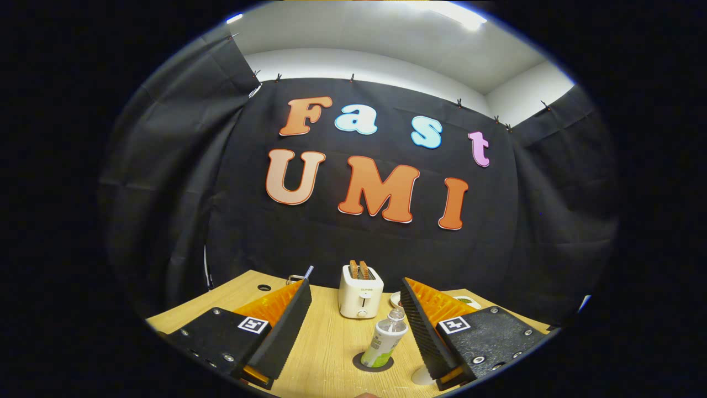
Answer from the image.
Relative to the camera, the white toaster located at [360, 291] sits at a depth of 44.3 cm.
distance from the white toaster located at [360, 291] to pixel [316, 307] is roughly 18.9 cm
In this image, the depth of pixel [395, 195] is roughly 79.9 cm.
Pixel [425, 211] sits 81.2 cm from the camera.
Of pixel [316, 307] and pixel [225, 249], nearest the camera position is pixel [316, 307].
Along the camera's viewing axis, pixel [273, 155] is 79.2 cm out.
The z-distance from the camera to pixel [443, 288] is 78.8 cm.
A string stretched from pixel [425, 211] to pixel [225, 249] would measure 99.6 cm.
